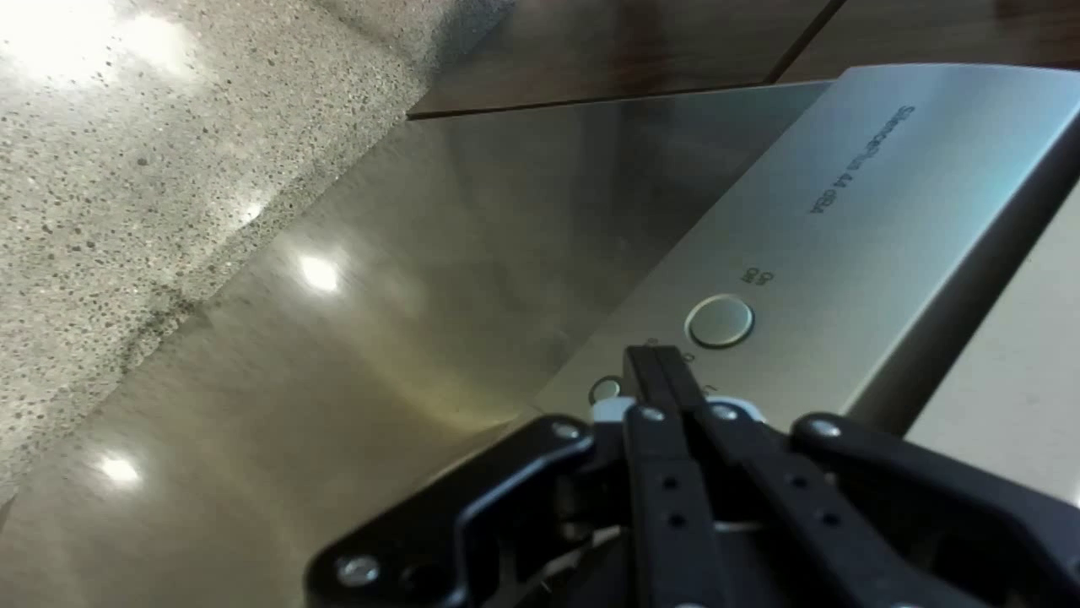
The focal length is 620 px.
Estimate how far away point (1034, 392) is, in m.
0.154
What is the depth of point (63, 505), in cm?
57.2
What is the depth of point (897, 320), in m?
0.180
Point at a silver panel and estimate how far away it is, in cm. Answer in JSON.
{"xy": [852, 246], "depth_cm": 20.3}
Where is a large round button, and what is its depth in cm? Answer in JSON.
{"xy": [720, 321], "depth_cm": 20.6}
